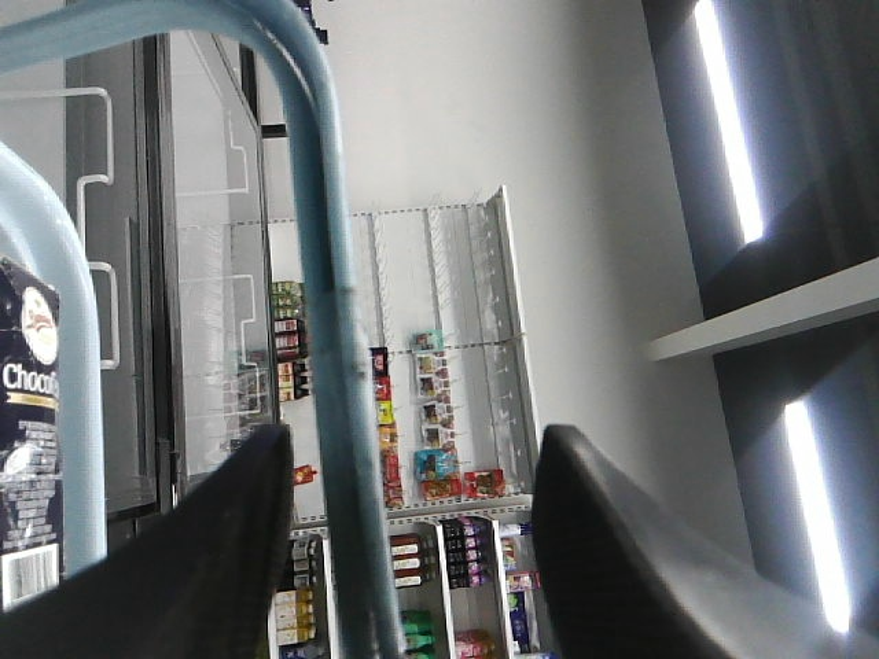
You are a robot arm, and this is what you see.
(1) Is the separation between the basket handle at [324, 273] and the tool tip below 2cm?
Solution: nope
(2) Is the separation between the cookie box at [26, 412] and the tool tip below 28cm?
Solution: yep
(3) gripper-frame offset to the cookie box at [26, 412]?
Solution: left by 10.7cm, down by 2.5cm and forward by 6.3cm
